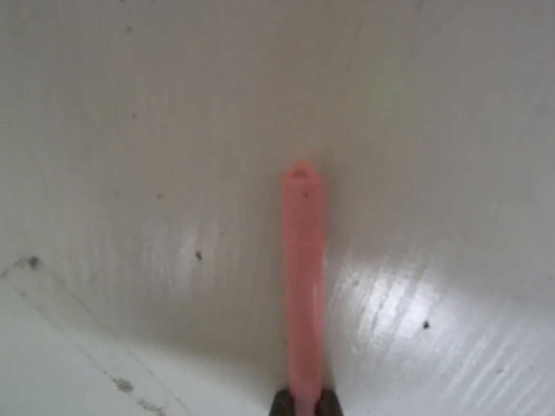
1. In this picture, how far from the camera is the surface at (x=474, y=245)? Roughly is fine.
7 cm.
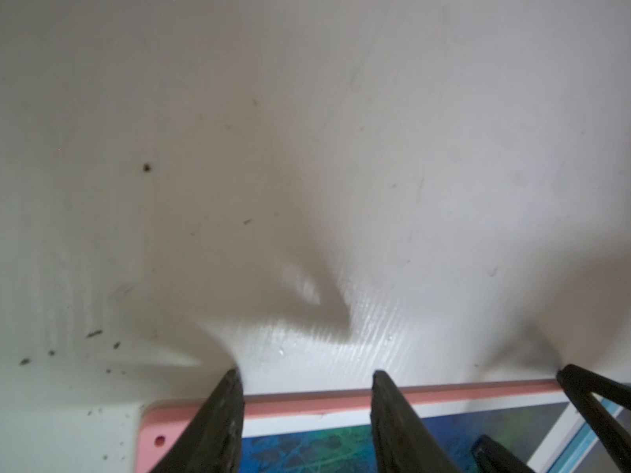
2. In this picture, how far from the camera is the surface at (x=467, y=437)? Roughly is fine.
16 cm.
